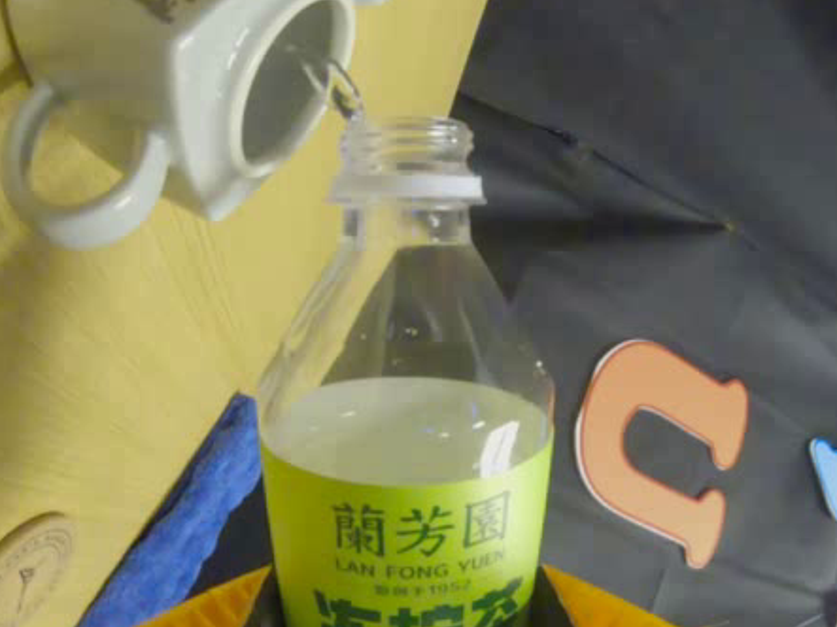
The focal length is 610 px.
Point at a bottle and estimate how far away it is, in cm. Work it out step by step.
Location: (407, 388)
Opposite edges: (263, 457), (548, 457)
Size in pixels = 548 - 263 = 285 px
True size ≈ 5.1 cm
Distance from the camera = focal length · true size / size in pixels = 610 · 5.1 / 285 = 10.9 cm
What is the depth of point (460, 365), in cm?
10.3
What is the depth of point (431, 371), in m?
0.102
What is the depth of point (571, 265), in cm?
86.9
